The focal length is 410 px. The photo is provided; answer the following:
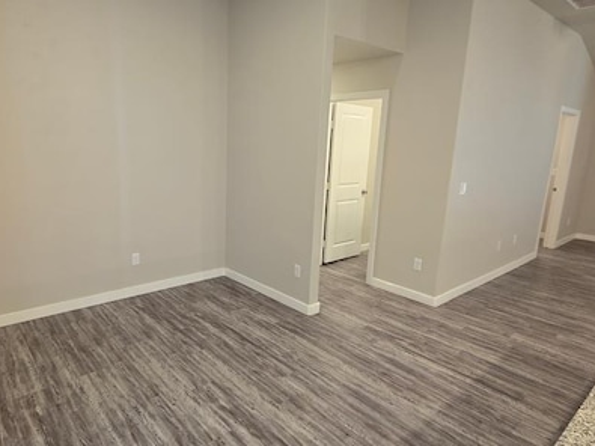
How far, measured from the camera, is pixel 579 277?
539 centimetres

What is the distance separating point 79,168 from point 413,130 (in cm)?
309

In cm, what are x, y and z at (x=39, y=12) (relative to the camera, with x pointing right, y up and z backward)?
(-195, 160, -286)

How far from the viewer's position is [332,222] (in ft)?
17.0

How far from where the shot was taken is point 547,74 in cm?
514

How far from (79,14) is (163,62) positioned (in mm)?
790

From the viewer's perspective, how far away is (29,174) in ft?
9.80

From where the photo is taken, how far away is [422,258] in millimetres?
4141

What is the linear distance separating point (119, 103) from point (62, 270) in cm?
155

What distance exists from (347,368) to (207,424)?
1.08 metres

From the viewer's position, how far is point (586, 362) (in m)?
3.25

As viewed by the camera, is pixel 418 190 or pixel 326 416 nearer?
pixel 326 416

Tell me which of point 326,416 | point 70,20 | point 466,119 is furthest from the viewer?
point 466,119

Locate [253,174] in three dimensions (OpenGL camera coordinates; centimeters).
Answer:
(-45, 49, -404)

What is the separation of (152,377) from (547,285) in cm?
448

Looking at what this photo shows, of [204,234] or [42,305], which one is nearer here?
[42,305]

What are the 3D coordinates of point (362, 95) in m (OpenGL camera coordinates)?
(0.66, 1.34, -4.38)

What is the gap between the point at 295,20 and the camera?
3.40m

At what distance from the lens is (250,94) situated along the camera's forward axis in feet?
12.9

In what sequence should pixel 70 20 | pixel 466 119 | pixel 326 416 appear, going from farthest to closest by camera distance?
pixel 466 119
pixel 70 20
pixel 326 416

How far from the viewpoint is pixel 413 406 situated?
2.52 metres

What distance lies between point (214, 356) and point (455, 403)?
157 centimetres
